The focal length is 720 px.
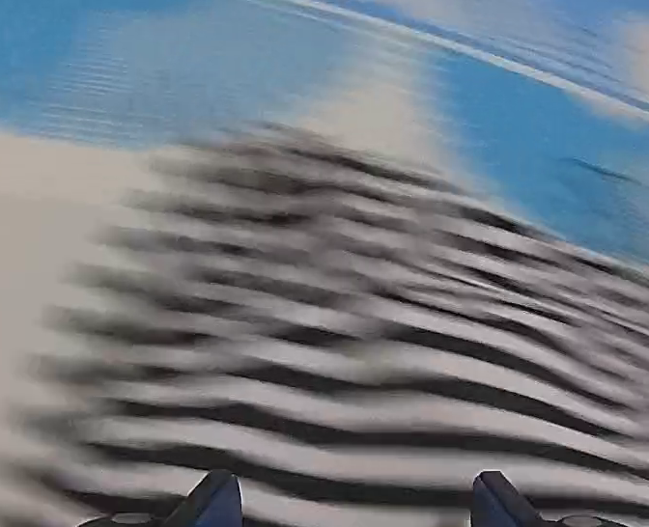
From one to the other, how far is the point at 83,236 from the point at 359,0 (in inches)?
9.64

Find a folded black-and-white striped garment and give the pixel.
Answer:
(459, 366)

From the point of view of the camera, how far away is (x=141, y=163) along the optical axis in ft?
1.032

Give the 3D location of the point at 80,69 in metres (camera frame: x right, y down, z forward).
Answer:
(-0.122, -0.097, 0.338)

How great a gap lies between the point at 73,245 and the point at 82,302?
2.7cm

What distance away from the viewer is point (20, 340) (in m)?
0.251

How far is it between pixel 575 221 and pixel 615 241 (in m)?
0.026

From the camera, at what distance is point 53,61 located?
1.108 feet

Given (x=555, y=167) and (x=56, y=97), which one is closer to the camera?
(x=56, y=97)

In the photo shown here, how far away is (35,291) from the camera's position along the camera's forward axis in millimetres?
264

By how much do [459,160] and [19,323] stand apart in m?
0.230

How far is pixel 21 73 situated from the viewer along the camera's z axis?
0.327m

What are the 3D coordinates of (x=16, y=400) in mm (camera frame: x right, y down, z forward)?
(-110, 47, 237)

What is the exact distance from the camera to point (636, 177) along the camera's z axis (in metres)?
0.408

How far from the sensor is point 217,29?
0.382 m

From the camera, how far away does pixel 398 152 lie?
1.185 feet
